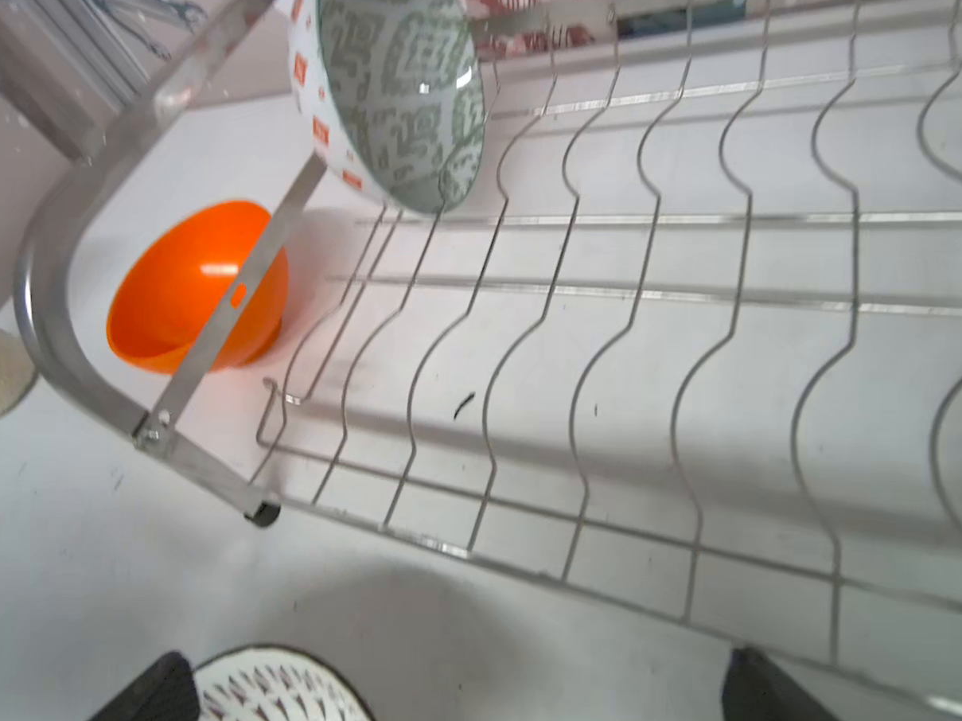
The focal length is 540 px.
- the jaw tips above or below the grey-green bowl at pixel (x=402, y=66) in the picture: below
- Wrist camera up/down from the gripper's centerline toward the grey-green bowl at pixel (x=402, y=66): up
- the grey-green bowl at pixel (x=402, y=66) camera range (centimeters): 29.0
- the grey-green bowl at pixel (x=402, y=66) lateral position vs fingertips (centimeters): 2.8 left
